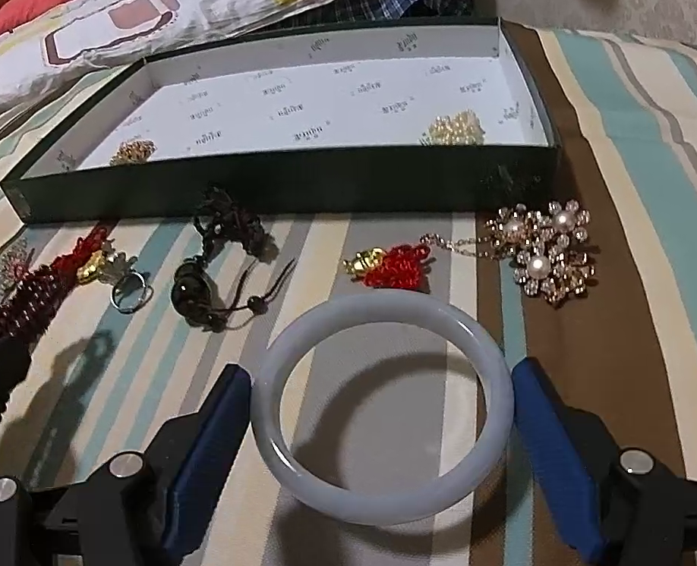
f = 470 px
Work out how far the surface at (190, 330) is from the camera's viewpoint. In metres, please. 0.18
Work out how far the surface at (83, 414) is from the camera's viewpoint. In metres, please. 0.16
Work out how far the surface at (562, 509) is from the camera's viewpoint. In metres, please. 0.08
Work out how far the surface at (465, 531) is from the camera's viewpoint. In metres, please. 0.11
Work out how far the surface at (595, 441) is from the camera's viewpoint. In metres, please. 0.08
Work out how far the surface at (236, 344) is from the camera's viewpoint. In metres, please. 0.17
